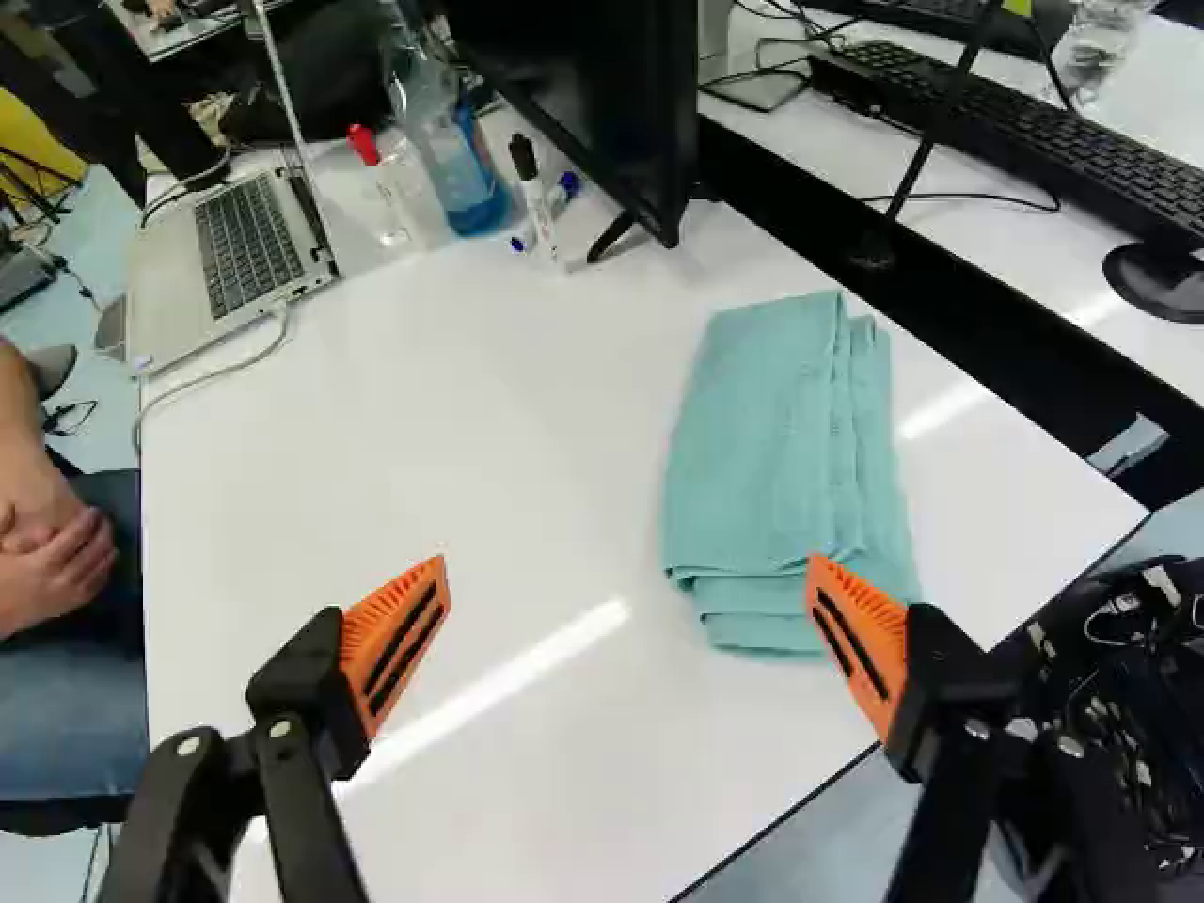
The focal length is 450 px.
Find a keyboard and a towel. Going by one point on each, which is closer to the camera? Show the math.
Keyboard: pixel (1054, 153), depth ≈ 38.1 cm
Towel: pixel (783, 463), depth ≈ 27.7 cm
Compare the depths: 27.7 < 38.1
Answer: towel
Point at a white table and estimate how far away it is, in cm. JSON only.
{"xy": [443, 452], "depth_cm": 35.4}
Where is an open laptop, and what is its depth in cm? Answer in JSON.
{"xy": [236, 254], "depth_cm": 50.9}
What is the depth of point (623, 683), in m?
0.256
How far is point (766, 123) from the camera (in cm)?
50.8
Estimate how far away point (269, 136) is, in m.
0.647
